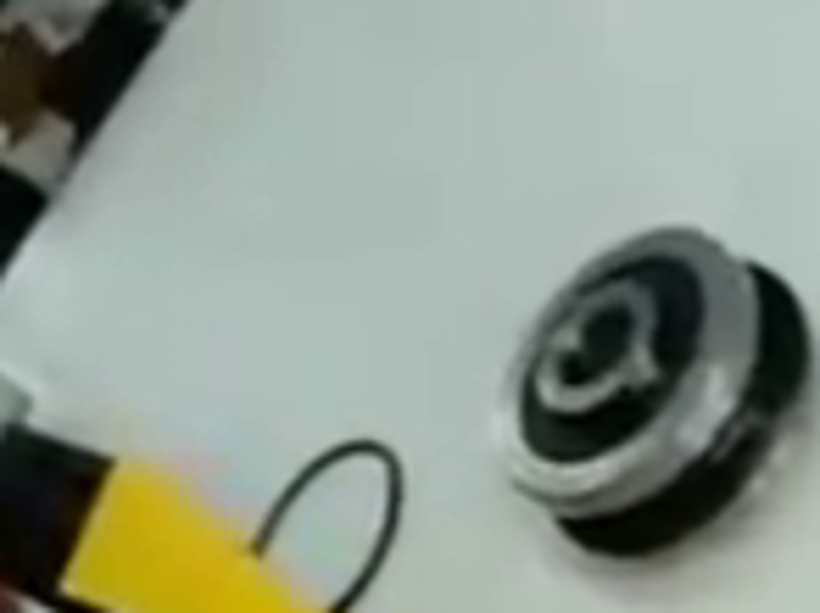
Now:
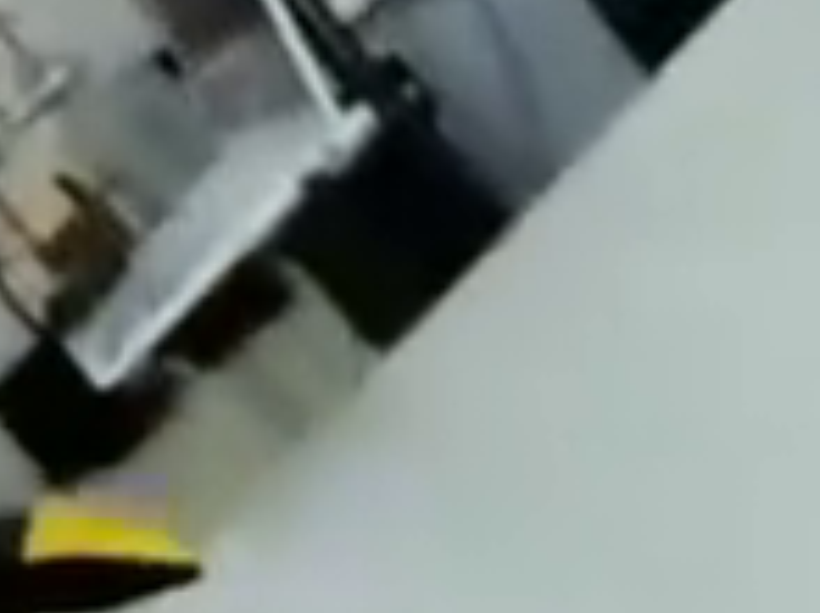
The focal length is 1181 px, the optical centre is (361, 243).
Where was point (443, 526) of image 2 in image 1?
[195, 146]
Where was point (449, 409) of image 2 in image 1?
[215, 43]
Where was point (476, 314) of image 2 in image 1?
out of view
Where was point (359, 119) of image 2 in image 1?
out of view
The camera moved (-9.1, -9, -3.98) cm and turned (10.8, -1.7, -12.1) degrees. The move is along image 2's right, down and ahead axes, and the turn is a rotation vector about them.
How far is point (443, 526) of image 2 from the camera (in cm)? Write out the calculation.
Same point in image 1: (195, 146)
Lens distortion: small
Without the rotation = (195, 146) rotated by (-10.8, 1.7, 12.1) degrees = (231, 339)
Shift in x = 231 - 443 = -212 px
Pixels from centre = 231 - 361 = -130 px
Depth = (focal length · move right - pixels from centre · move ahead) / shift = (1181 · (-9.1) - (-130) · (-3.98)) / (-212) = (-10747.1 - 517.4) / (-212) = -11264.5 / (-212) = 53.1 cm
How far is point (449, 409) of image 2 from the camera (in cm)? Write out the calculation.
Same point in image 1: (215, 43)
Lens distortion: small
Without the rotation = (215, 43) rotated by (-10.8, 1.7, 12.1) degrees = (273, 244)
Shift in x = 273 - 449 = -176 px
Pixels from centre = 273 - 361 = -88 px
Depth = (focal length · move right - pixels from centre · move ahead) / shift = (1181 · (-9.1) - (-88) · (-3.98)) / (-176) = (-10747.1 - 350.24) / (-176) = -11097.34 / (-176) = 63.1 cm
